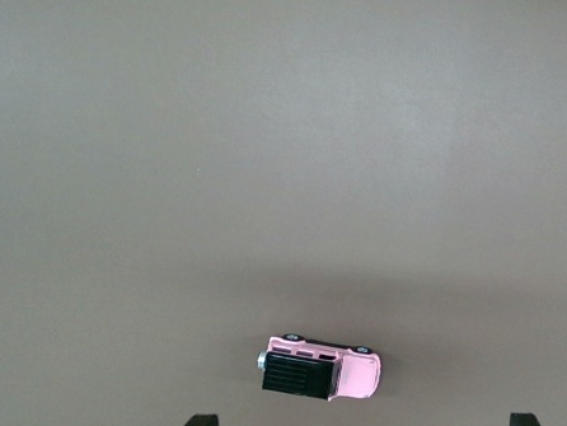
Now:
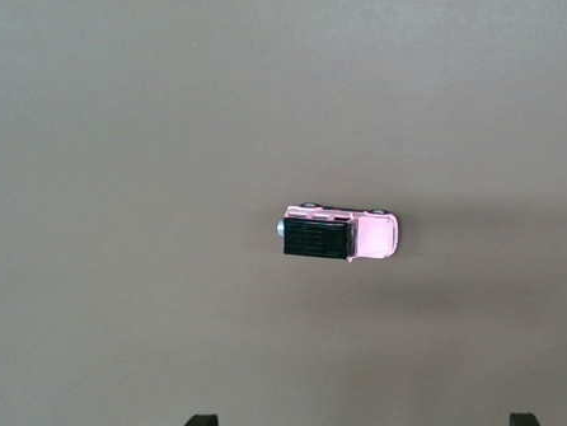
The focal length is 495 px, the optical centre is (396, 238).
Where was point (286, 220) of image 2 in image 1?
[269, 354]
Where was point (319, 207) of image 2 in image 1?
[303, 341]
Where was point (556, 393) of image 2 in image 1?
out of view
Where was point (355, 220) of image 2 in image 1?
[340, 359]
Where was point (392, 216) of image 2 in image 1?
[376, 357]
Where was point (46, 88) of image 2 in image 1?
[28, 194]
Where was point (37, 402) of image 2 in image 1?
out of view
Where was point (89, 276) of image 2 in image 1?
[31, 395]
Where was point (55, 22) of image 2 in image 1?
[54, 133]
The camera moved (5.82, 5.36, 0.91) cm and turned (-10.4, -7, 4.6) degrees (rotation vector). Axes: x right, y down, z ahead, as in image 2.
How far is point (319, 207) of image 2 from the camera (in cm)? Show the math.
Match in image 1: (303, 341)
Lens distortion: small
With the camera's turn undone = (303, 341) rotated by (10.4, 7, -4.6) degrees = (371, 253)
Shift in x = 371 - 319 = 52 px
Pixels from centre = 371 - 396 = -25 px
Depth = (focal length * move right - pixels from centre * move ahead) / shift = (495 * 5.82 - (-25) * 0.91) / 52 = (2880.9 - (-22.75)) / 52 = 2903.65 / 52 = 55.8 cm
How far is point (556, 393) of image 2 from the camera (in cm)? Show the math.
Match in image 1: out of view, so can't triangulate
Estimated depth: about 61.7 cm
